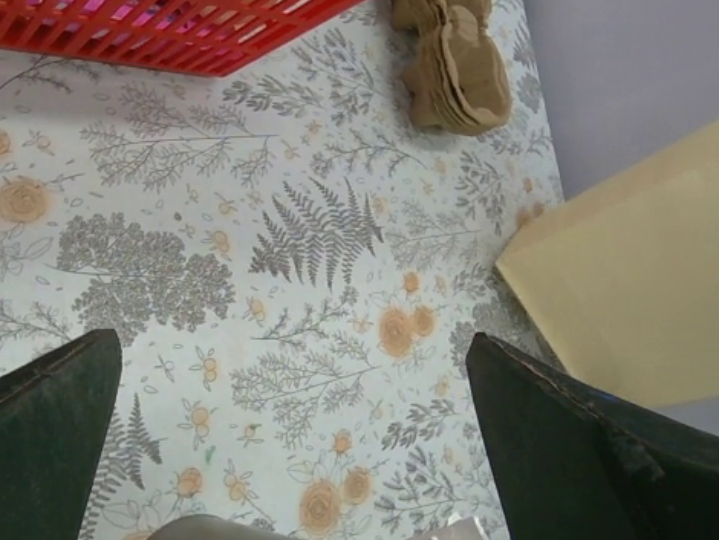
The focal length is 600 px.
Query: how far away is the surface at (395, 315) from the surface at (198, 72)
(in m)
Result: Close to 0.274 meters.
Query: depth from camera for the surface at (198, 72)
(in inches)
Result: Approximately 17.9 inches.
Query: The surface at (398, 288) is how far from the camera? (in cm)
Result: About 57.4 centimeters from the camera.
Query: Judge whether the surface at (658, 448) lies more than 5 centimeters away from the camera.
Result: Yes.
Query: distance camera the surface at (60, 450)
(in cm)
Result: Estimated at 10.8 centimeters.
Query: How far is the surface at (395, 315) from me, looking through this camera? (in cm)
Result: 56.4 centimeters from the camera.
